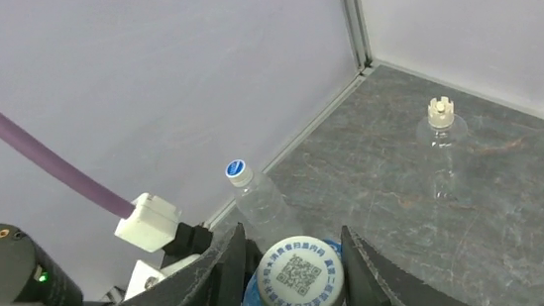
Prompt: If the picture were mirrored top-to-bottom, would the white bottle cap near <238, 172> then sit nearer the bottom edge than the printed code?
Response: yes

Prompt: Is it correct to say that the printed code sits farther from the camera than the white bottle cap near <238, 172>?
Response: no

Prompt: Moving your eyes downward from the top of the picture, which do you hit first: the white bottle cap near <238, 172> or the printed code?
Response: the white bottle cap

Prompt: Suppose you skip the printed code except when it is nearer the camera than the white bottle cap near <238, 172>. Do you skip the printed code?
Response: no

